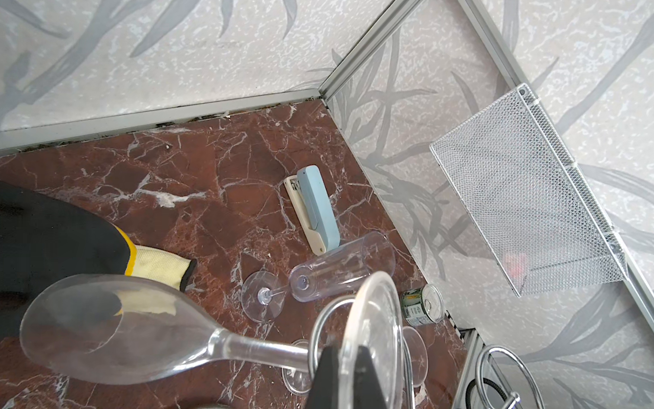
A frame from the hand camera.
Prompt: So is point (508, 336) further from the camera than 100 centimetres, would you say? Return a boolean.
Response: false

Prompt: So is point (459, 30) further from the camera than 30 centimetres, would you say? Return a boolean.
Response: true

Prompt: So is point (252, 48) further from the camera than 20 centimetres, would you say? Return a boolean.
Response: true

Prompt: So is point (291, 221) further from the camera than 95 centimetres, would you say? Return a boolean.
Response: false

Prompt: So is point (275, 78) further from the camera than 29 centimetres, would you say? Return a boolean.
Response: true

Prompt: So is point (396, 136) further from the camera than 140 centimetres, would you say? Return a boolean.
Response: false

